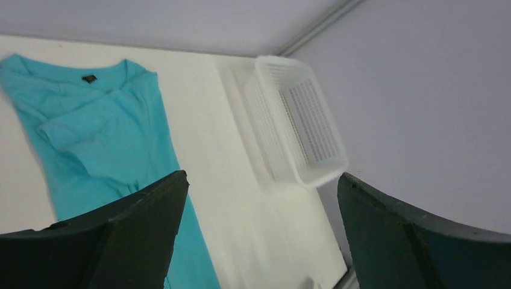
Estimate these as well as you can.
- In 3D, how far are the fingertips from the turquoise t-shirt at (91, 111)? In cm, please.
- 40.2 cm, roughly.
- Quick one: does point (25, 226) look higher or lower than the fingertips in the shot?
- In the shot, point (25, 226) appears lower than the fingertips.
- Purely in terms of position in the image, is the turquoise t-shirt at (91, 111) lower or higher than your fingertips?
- In the image, the turquoise t-shirt at (91, 111) appears higher than the fingertips.
